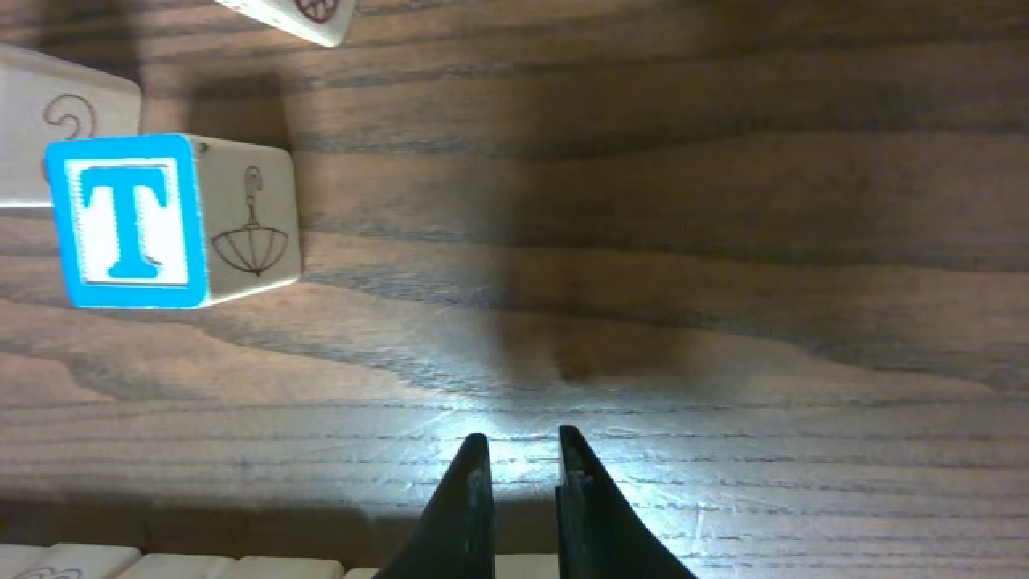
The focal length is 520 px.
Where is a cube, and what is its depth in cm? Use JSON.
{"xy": [172, 201], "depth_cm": 9.0}
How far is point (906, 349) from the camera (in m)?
0.10
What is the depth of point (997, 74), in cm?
9.1
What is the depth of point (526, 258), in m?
0.11
